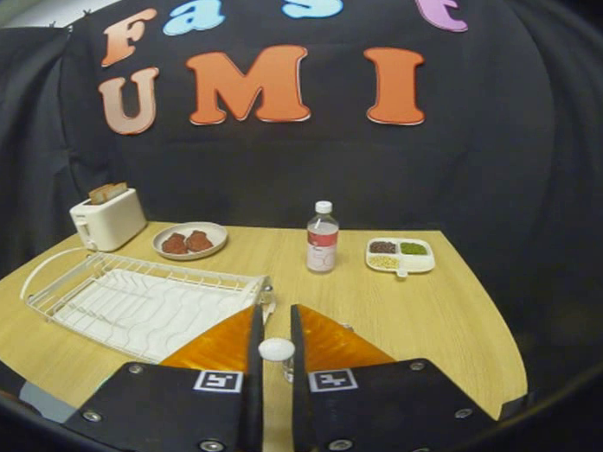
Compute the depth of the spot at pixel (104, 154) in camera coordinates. 77.6 cm
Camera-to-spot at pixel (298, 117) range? 65.8 cm
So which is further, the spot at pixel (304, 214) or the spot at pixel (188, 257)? The spot at pixel (304, 214)
